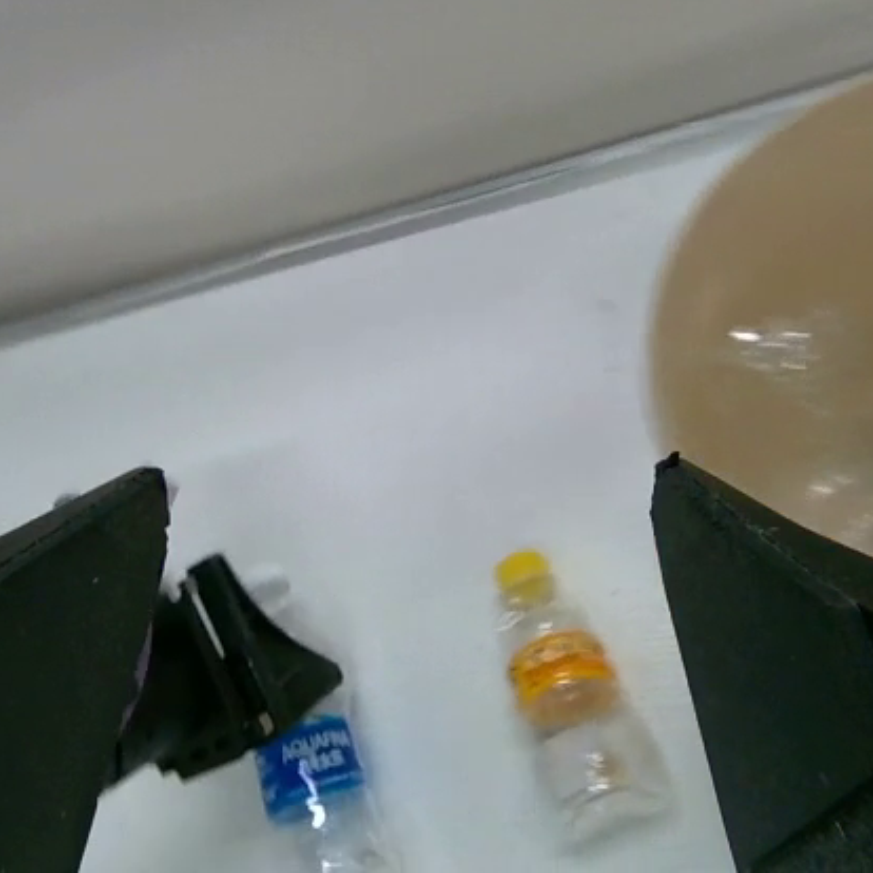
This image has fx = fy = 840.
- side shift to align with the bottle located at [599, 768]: 3.6 inches right
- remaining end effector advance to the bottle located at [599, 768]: 1.7 inches
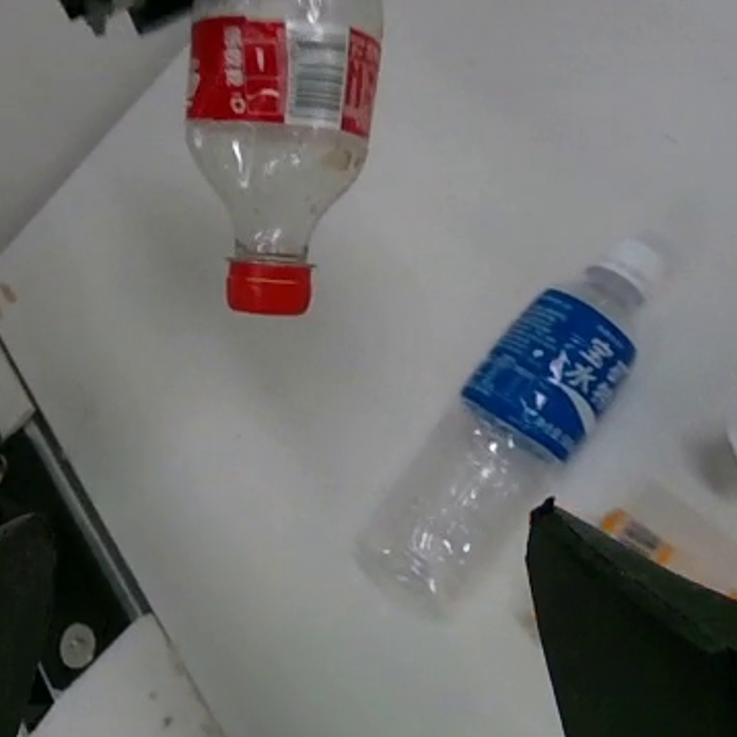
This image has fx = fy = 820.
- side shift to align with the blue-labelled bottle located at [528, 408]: 4.2 inches right
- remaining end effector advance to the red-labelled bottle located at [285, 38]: 6.7 inches
